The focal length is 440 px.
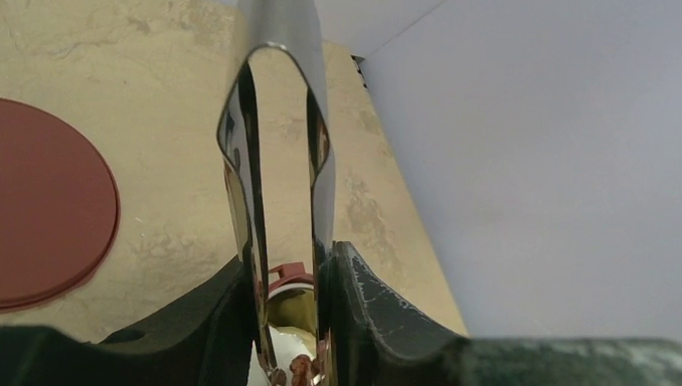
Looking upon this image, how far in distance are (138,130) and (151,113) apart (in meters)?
0.03

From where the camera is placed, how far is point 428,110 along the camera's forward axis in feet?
2.43

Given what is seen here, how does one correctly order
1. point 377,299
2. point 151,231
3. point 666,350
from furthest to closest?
point 151,231, point 377,299, point 666,350

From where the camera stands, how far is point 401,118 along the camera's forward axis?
2.523ft

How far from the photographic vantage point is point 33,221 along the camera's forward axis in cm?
26.5

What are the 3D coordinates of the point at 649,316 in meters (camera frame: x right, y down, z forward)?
(0.394, 0.157, 0.574)

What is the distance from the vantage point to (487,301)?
2.276 feet

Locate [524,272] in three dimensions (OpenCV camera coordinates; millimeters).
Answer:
(272, 118, 660)

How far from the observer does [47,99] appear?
1.019ft

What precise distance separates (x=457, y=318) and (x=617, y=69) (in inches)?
15.99

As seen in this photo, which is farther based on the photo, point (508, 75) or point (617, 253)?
point (508, 75)

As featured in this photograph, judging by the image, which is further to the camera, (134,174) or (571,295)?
(571,295)

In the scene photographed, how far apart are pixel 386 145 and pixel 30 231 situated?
53.3 cm

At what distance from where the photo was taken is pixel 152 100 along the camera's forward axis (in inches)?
15.14

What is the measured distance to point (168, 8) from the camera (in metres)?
0.45

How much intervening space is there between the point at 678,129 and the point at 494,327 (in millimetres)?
367

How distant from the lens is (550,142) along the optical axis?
0.63m

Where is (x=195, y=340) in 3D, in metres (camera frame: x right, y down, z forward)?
(-0.024, 0.024, 0.070)

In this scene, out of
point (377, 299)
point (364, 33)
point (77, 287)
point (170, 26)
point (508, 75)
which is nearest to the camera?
point (377, 299)

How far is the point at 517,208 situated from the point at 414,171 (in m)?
0.18

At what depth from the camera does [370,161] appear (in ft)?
2.12

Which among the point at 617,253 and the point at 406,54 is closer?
the point at 617,253
